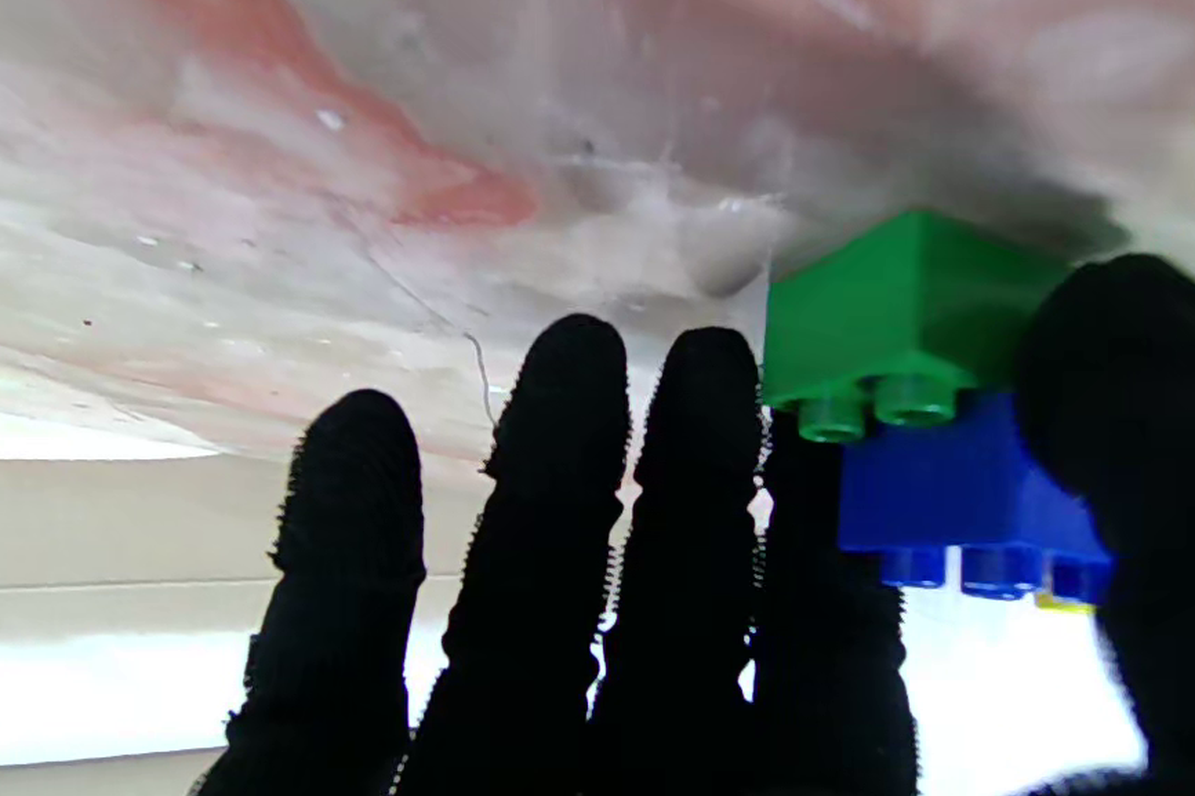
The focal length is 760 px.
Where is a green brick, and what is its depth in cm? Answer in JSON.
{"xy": [896, 320], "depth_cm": 8.8}
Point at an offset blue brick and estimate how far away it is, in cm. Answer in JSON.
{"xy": [945, 483], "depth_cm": 9.6}
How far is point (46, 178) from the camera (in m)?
0.11
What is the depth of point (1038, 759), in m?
0.60
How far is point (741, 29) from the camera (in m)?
0.07
